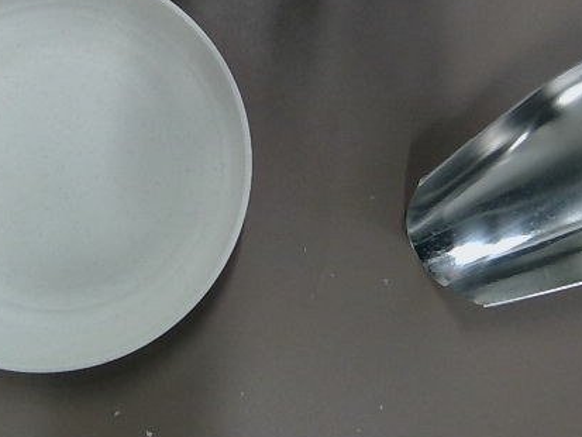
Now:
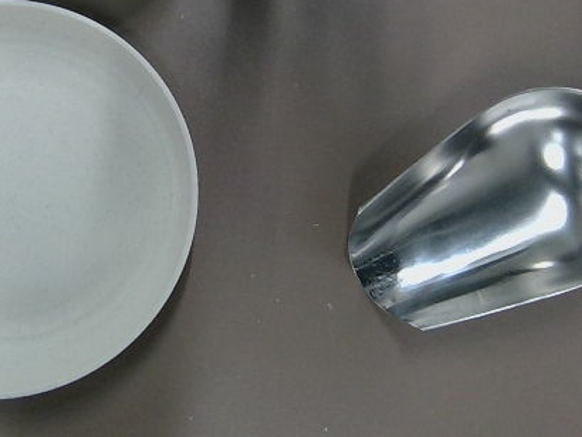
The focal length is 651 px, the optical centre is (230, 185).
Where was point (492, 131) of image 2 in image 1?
[562, 99]
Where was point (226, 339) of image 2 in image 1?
[278, 313]
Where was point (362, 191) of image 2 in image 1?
[421, 162]
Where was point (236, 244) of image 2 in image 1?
[288, 217]
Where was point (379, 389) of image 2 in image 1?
[437, 367]
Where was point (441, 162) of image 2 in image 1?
[506, 133]
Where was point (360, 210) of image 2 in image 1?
[419, 183]
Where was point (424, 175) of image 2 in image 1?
[489, 146]
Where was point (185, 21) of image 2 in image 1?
out of view
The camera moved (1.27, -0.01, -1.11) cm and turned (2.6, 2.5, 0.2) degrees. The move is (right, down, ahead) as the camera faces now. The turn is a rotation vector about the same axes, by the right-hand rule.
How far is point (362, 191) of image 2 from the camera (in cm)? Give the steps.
Same point in image 1: (421, 162)
Lens distortion: small
Without the rotation = (421, 162) rotated by (-2.6, -2.5, -0.2) degrees = (390, 191)
Disparity in x = 390 - 362 = 28 px
Pixels from centre = 390 - 230 = 160 px
Depth = (focal length * move right - pixels from centre * move ahead) / disparity = (651 * 1.27 - 160 * (-1.11)) / 28 = (826.77 - (-177.6)) / 28 = 1004.37 / 28 = 35.9 cm
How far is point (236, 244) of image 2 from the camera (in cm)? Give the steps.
Same point in image 1: (288, 217)
Lens distortion: small
Without the rotation = (288, 217) rotated by (-2.6, -2.5, -0.2) degrees = (260, 246)
Disparity in x = 260 - 236 = 24 px
Pixels from centre = 260 - 230 = 30 px
Depth = (focal length * move right - pixels from centre * move ahead) / disparity = (651 * 1.27 - 30 * (-1.11)) / 24 = (826.77 - (-33.3)) / 24 = 860.07 / 24 = 35.8 cm
